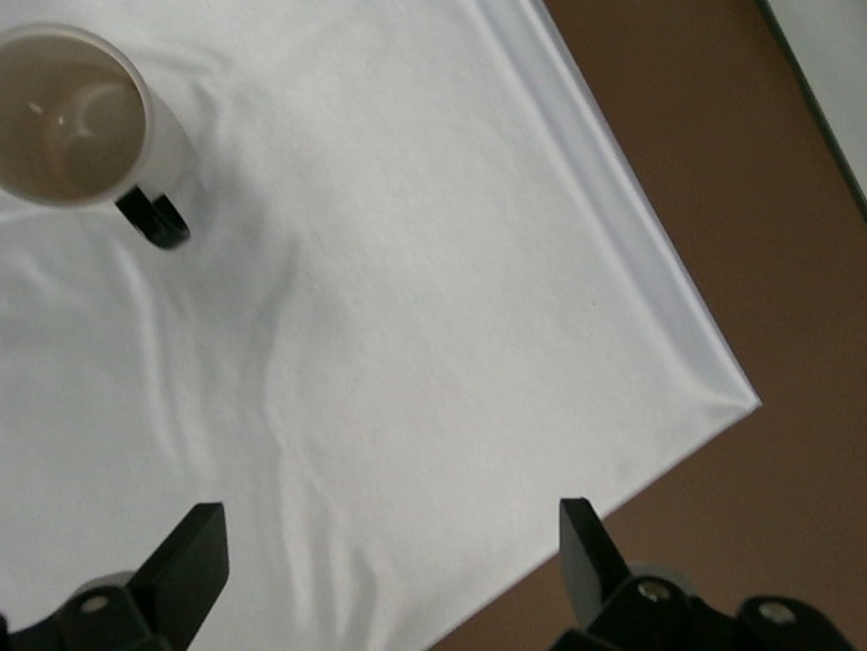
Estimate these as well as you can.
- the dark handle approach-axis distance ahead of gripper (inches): 6.8
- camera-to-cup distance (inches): 14.4
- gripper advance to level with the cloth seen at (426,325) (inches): 10.2
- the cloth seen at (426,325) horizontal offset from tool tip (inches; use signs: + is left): -0.4
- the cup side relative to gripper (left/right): left
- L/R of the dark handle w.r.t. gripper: left
